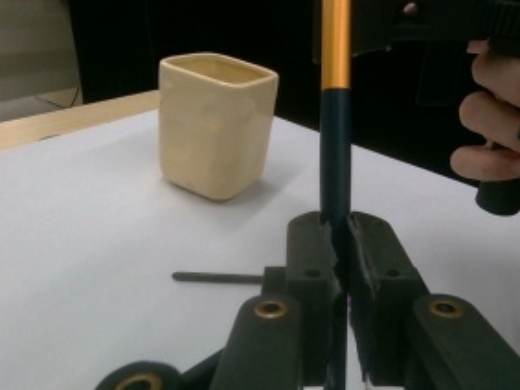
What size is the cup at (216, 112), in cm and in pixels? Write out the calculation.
Physical size ~ 13.9 cm
Edge pixels: (213, 199), (219, 54)
Size in the image = sqrt((219 - 213)**2 + (199 - 54)**2) = 145 px
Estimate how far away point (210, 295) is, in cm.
27.2
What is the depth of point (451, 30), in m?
0.167
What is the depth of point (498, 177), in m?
0.197
